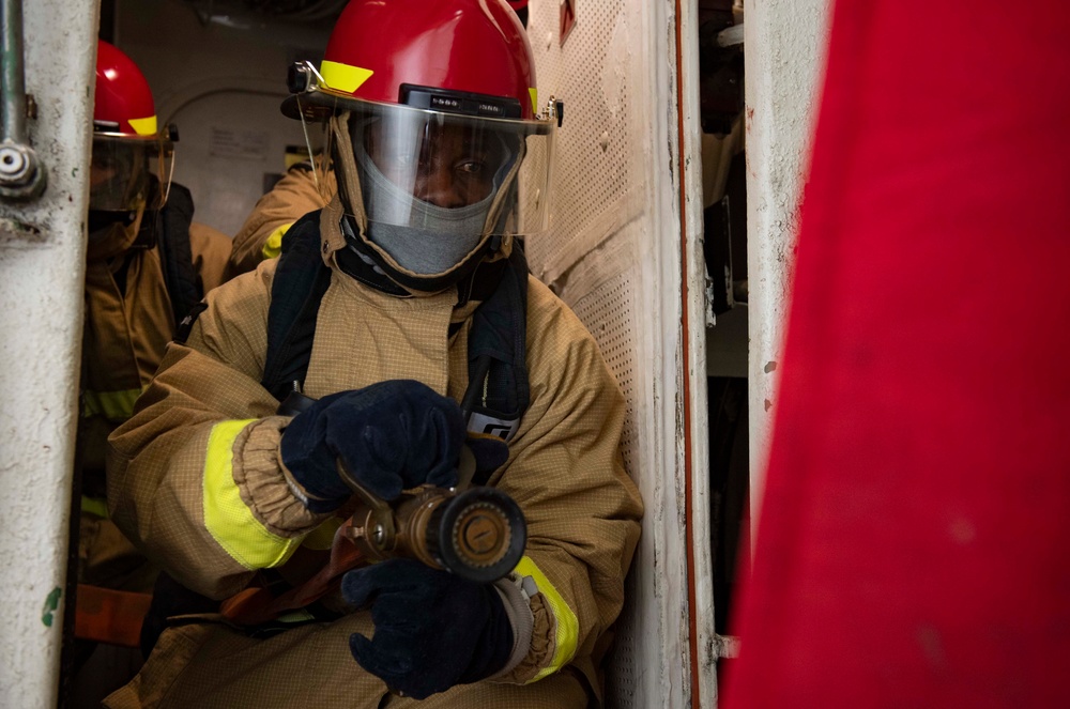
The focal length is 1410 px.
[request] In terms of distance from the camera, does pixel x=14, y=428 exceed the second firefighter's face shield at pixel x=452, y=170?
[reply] No
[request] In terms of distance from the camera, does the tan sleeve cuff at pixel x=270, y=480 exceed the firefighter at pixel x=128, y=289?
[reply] No
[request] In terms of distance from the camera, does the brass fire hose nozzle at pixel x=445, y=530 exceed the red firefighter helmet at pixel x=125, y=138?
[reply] No
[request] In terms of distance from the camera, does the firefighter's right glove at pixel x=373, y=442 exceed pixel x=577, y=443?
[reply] No
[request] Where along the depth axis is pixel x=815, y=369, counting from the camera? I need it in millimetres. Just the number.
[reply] 1247
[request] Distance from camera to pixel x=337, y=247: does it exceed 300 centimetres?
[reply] No
